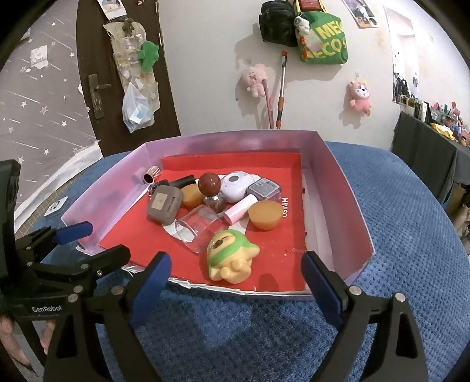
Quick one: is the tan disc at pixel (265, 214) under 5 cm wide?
Yes
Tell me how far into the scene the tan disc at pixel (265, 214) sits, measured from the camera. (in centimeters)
18.8 cm
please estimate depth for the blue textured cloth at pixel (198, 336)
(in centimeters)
11.4 cm
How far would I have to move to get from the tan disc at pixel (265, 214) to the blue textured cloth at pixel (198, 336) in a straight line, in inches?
5.3 in
